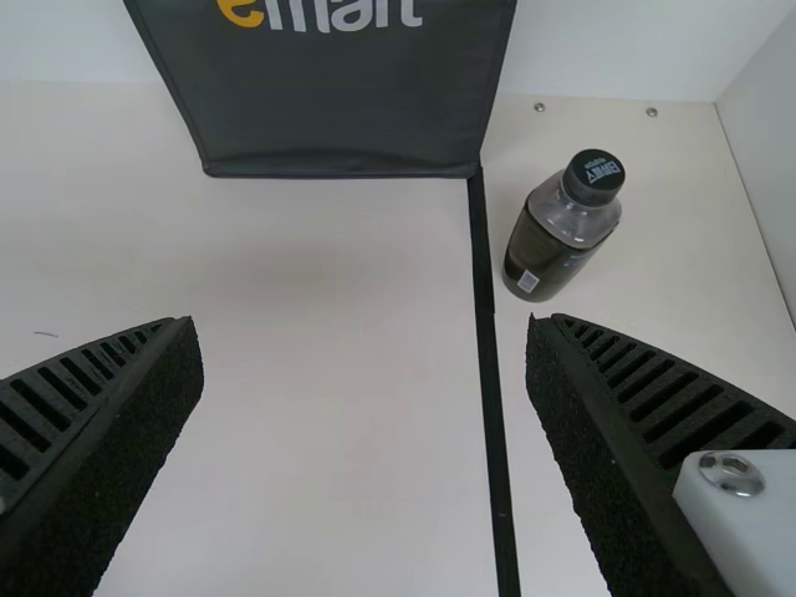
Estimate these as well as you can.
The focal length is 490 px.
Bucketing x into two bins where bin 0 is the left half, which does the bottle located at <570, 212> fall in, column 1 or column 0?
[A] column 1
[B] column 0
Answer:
[A]
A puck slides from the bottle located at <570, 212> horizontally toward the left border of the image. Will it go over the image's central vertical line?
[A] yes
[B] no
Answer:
[A]
